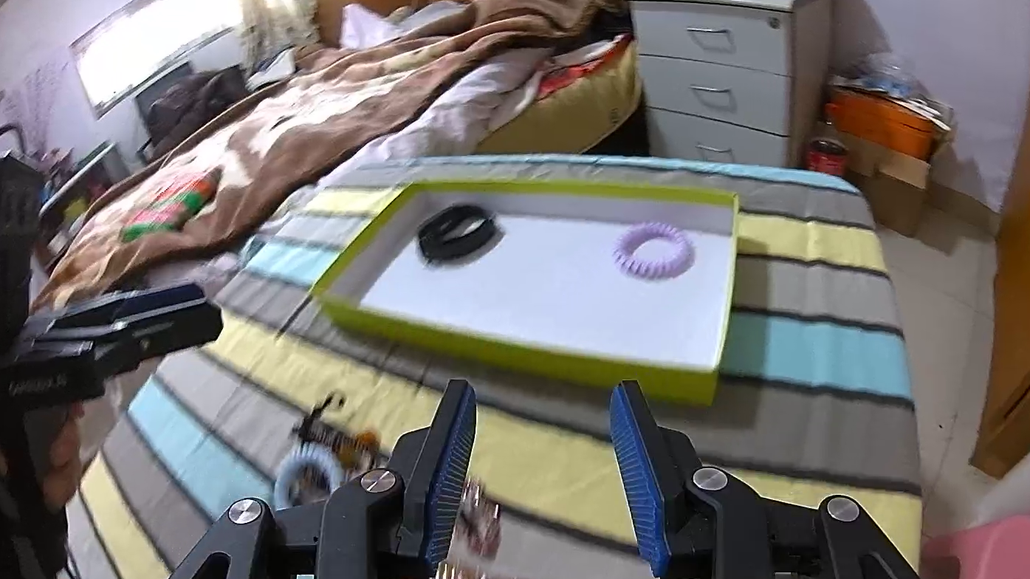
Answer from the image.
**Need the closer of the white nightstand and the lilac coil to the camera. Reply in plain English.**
Between the white nightstand and the lilac coil, the one that comes first in depth is the lilac coil.

